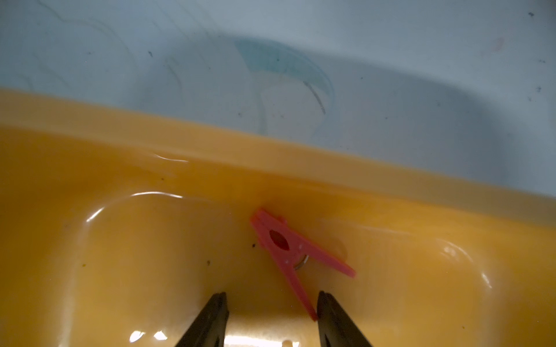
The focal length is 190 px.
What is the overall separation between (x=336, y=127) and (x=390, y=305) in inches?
3.65

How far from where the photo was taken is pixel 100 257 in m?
0.091

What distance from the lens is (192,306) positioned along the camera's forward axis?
0.311 ft

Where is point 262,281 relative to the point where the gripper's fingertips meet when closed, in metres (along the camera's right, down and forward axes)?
(-0.005, -0.005, 0.002)

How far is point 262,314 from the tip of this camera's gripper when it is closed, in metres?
0.012

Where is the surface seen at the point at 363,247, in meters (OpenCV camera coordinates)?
(0.048, 0.031, 0.102)

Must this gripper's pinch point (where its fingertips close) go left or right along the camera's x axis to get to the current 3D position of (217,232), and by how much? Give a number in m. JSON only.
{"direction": "left", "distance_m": 0.027}

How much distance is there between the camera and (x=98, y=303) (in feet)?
0.298

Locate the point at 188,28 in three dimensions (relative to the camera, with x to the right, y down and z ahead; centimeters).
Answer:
(-3.9, -6.9, 9.2)

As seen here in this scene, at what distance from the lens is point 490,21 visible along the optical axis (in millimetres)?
105

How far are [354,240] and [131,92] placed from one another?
0.128 m

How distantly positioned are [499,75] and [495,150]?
0.038 meters

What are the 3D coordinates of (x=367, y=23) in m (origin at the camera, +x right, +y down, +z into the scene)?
(0.049, -0.077, 0.099)

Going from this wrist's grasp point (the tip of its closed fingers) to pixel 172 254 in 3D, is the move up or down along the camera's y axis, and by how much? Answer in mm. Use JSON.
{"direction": "up", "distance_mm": 19}

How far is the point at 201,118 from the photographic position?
3.69 inches

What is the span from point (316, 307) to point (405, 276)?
5.2 centimetres

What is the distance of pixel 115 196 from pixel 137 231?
0.018m

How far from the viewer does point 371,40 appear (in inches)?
3.93

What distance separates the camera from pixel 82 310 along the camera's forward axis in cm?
9.0

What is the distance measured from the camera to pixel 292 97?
0.097 meters

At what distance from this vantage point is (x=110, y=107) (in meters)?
0.090

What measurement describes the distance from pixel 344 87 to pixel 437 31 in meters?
0.058
